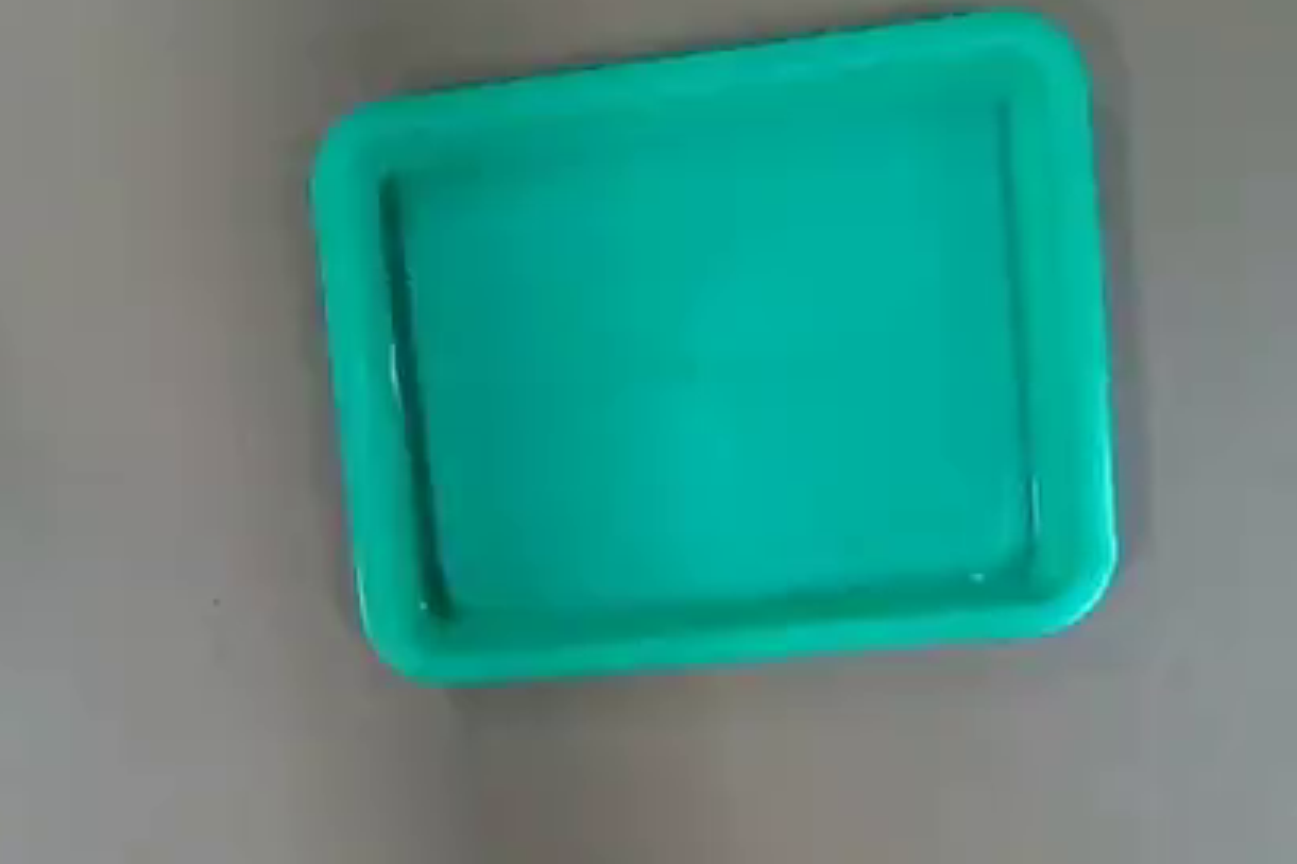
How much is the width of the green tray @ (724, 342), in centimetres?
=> About 34.1 centimetres, judging by the image.
